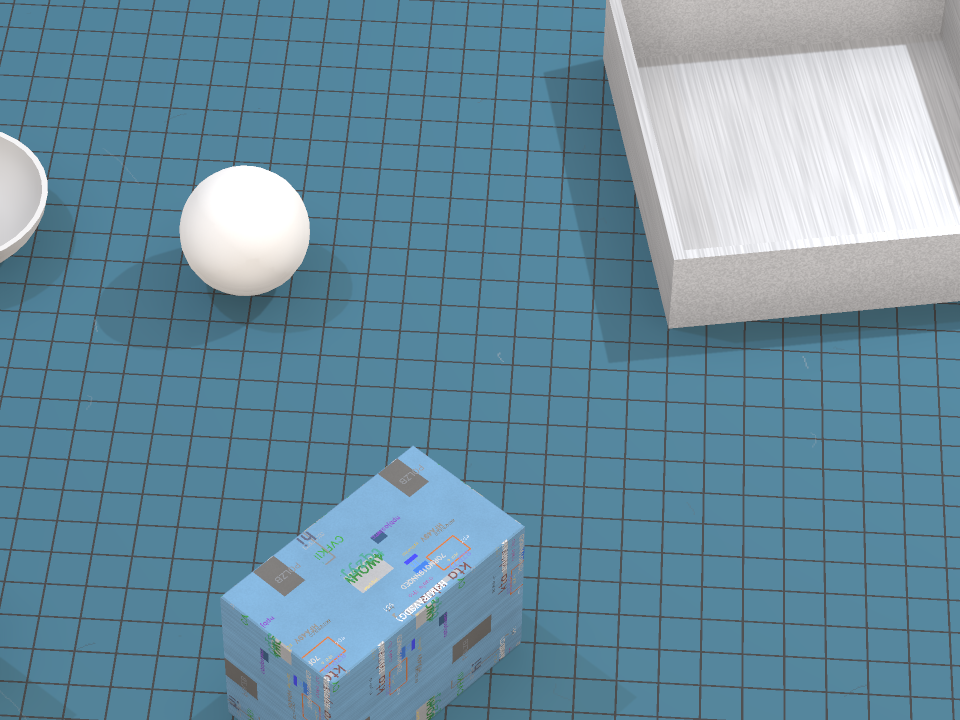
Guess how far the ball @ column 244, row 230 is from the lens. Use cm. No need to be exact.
Somewhere near 167 cm.

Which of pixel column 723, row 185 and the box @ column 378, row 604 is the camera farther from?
Pixel column 723, row 185 is more distant.

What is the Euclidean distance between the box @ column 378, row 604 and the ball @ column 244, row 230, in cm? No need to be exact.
roughly 27 cm

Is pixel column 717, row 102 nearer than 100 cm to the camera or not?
no

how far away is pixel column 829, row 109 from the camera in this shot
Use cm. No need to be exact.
It's roughly 182 cm from the lens.

